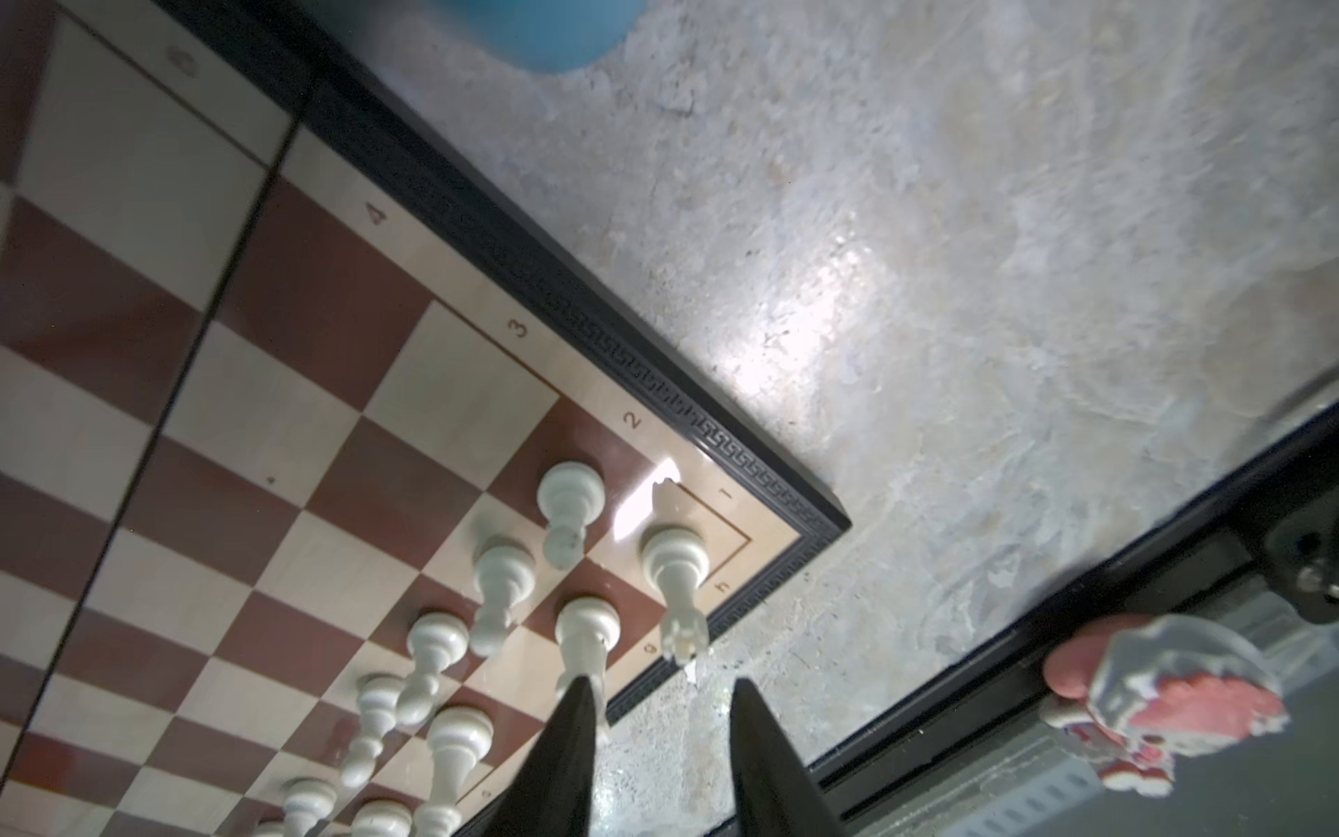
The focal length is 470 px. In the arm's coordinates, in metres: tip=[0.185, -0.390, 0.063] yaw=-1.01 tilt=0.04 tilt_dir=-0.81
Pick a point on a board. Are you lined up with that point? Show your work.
Board: pixel (309, 361)
Going straight down, the gripper lands at: (651, 591)
Offset right in the picture ≈ -0.071 m
Offset up in the picture ≈ 0.055 m
Picture right, in the arm's axes = (cos(yaw), sin(yaw)) = (cos(-1.01), sin(-1.01)) = (0.532, -0.847)
Picture up, in the arm's axes = (-sin(yaw), cos(yaw)) = (0.847, 0.532)
Move = offset right × picture right + offset up × picture up = -0.071 × (0.532, -0.847) + 0.055 × (0.847, 0.532) = (0.009, 0.089) m
Goal = tip + move = (0.185, -0.390) + (0.009, 0.089) = (0.194, -0.301) m
Length of the move = √(0.009² + 0.089²) = 0.089 m
Lined up (within 0.02 m)? 0.089 ≥ 0.02, so no
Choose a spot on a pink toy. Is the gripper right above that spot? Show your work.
Pink toy: pixel (1164, 687)
Going straight down, the gripper lands at: (651, 591)
Offset right in the picture ≈ 0.151 m
Offset up in the picture ≈ -0.037 m
Picture right, in the arm's axes = (cos(yaw), sin(yaw)) = (cos(-1.01), sin(-1.01)) = (0.532, -0.847)
Picture up, in the arm's axes = (-sin(yaw), cos(yaw)) = (0.847, 0.532)
Move = offset right × picture right + offset up × picture up = 0.151 × (0.532, -0.847) + (-0.037) × (0.847, 0.532) = (0.049, -0.148) m
Goal = tip + move = (0.185, -0.390) + (0.049, -0.148) = (0.234, -0.538) m
Length of the move = √(0.049² + (-0.148)²) = 0.156 m
Lined up (within 0.02 m)? 0.156 ≥ 0.02, so no
